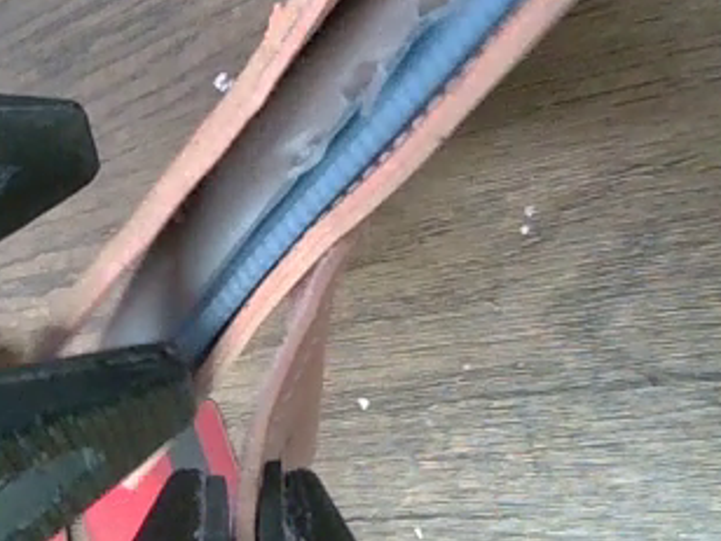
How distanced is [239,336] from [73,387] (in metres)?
0.021

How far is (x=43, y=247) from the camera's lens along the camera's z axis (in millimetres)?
228

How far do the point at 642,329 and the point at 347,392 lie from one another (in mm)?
57

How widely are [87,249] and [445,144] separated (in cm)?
9.9

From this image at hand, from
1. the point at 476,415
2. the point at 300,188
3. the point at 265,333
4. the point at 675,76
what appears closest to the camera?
the point at 300,188

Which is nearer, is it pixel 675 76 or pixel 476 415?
pixel 675 76

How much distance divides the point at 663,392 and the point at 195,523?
3.61 inches

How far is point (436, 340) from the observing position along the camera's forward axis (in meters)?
0.169

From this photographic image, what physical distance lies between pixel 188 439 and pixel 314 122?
0.385 feet

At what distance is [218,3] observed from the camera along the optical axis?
193mm

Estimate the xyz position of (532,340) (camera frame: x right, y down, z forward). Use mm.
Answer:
(28, 11, 160)

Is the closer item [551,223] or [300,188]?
[300,188]

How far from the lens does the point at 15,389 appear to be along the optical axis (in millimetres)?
103

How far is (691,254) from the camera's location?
146mm

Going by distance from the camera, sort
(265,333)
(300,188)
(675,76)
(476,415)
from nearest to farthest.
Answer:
(300,188)
(675,76)
(476,415)
(265,333)

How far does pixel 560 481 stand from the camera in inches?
6.24

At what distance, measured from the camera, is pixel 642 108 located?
148 millimetres

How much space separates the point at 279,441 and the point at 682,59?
88 mm

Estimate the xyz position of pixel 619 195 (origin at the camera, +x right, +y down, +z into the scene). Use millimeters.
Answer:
(40, -12, 151)

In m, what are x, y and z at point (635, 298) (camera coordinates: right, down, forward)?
(0.042, 0.004, 0.150)

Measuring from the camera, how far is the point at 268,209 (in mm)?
107

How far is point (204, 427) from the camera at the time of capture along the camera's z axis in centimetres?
19.9
